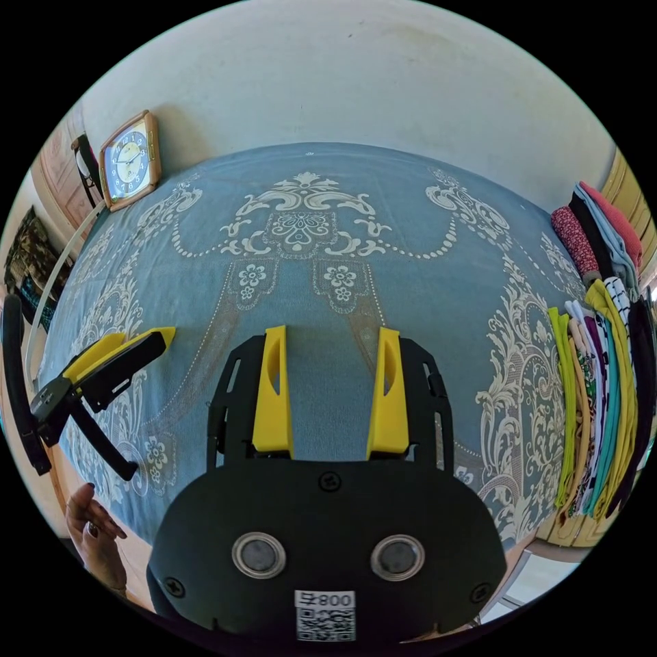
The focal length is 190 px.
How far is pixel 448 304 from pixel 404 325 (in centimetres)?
9.3

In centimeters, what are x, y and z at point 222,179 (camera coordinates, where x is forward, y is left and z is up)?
(43.4, 34.6, 48.9)

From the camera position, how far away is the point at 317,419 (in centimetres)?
20.8

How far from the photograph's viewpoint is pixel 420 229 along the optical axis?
341 millimetres

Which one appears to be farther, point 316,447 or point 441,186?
point 441,186

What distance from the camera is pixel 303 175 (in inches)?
16.56

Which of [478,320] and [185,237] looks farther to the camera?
[185,237]

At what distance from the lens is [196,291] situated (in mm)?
277

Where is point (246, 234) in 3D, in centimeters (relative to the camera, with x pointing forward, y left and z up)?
(33.0, 16.8, 19.7)

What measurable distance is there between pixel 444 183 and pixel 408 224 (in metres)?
0.36

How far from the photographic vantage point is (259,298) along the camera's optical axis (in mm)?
272

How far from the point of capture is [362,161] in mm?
466

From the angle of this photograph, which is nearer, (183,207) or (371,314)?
(371,314)

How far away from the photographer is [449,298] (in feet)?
0.90

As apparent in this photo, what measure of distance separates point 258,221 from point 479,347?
0.47 meters

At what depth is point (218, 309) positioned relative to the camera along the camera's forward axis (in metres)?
0.26

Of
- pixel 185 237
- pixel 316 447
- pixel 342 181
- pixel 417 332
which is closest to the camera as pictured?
pixel 316 447

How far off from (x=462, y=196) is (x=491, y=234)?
7.30 inches

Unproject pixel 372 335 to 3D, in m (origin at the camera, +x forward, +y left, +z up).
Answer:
(0.250, -0.054, -0.001)

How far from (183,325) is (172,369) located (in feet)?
0.23

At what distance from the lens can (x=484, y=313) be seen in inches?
10.42

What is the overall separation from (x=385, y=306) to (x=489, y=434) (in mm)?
244

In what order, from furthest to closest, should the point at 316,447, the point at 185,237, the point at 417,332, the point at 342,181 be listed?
the point at 342,181, the point at 185,237, the point at 417,332, the point at 316,447
